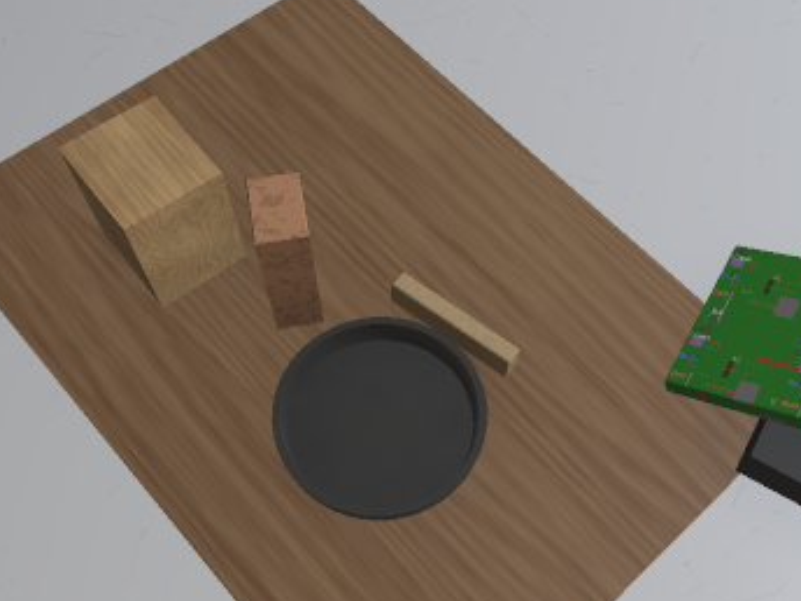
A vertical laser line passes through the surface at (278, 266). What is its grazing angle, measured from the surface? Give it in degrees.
about 0 degrees

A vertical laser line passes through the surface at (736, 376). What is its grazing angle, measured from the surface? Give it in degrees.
about 65 degrees

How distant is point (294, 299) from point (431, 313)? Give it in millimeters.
about 64 mm

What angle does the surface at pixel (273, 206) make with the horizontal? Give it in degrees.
about 0 degrees

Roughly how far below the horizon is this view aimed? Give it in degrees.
about 60 degrees

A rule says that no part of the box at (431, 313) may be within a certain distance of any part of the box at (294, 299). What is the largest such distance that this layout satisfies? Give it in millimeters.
about 34 mm

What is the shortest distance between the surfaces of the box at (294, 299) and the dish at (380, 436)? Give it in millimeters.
about 13 mm

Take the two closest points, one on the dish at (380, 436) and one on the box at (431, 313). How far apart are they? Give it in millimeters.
about 7 mm

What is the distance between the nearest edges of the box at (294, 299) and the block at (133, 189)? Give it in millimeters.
about 15 mm

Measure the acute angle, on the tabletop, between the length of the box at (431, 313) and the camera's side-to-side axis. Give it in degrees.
about 38 degrees

